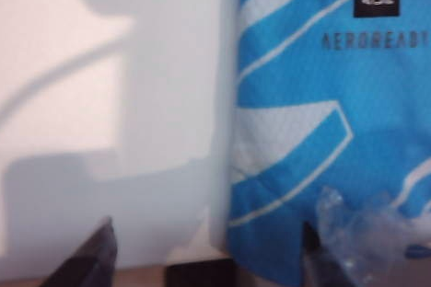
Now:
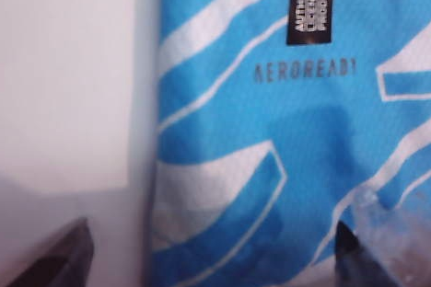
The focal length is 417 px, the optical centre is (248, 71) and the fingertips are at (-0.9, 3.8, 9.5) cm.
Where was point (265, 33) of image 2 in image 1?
[332, 5]
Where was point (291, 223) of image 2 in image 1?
[357, 177]
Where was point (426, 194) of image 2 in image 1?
out of view
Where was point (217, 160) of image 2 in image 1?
[284, 107]
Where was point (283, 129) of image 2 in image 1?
[350, 93]
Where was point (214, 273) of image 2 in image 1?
[281, 206]
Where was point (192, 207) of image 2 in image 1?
[264, 147]
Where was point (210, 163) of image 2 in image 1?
[278, 108]
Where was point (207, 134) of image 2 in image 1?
[276, 84]
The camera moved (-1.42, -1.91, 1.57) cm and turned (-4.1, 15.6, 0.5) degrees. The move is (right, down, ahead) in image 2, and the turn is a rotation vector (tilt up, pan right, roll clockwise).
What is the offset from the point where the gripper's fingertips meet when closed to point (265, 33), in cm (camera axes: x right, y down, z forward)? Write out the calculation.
In image 1: (332, 5)
Lens distortion: small
Without the rotation = (332, 5) rotated by (4.1, -15.6, -0.5) degrees = (217, -25)
Disparity in y = -25 − 33 = -58 px
Pixels from centre = -25 − 71 = -96 px
Depth = (focal length × move down − pixels from centre × move ahead) ÷ disparity = (417 × (-1.91) − (-96) × 1.57) ÷ (-58) = (-796.47 − (-150.72)) ÷ (-58) = -645.75 ÷ (-58) = 11.1 cm
Right of the camera = (x − centre x) × depth ÷ focal length = (265 − 248) × 11.1 ÷ 417 = 0.5 cm
Down from the camera = (y − centre y) × depth ÷ focal length = (33 − 71) × 11.1 ÷ 417 = -1.0 cm
From the fingertips = (right, down, depth) − fingertips = (0.5, -1.0, 11.1) − (-0.9, 3.8, 9.5) = (1.4, -4.8, 1.6) cm
Would the fingertips close on that exact spot? no
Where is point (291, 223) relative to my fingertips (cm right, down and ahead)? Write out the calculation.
In image 1: (357, 177)
Lens distortion: small
Without the rotation = (357, 177) rotated by (4.1, -15.6, -0.5) degrees = (241, 142)
Disparity in y = 142 − 223 = -81 px
Pixels from centre = 142 − 71 = 71 px
Depth = (focal length × move down − pixels from centre × move ahead) ÷ disparity = (417 × (-1.91) − 71 × 1.57) ÷ (-81) = (-796.47 − 111.47) ÷ (-81) = -907.94 ÷ (-81) = 11.2 cm
Right of the camera = (x − centre x) × depth ÷ focal length = (291 − 248) × 11.2 ÷ 417 = 1.2 cm
Down from the camera = (y − centre y) × depth ÷ focal length = (223 − 71) × 11.2 ÷ 417 = 4.1 cm
From the fingertips = (right, down, depth) − fingertips = (1.2, 4.1, 11.2) − (-0.9, 3.8, 9.5) = (2.1, 0.3, 1.7) cm
Would the fingertips close on that exact spot? maybe
